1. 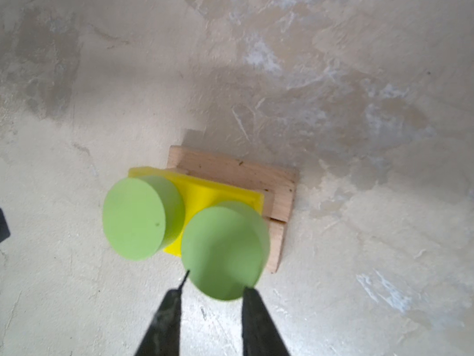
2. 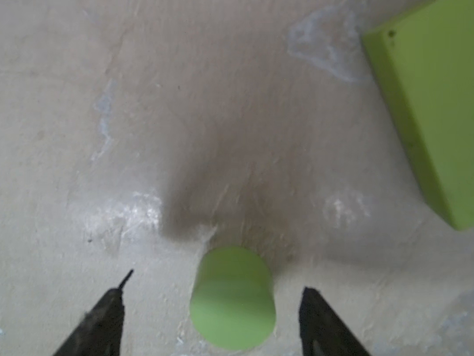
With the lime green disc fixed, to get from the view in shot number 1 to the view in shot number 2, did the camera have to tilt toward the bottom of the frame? no
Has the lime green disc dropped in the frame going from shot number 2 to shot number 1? no
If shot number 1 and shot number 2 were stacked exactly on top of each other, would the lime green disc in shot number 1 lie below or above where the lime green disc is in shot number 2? above
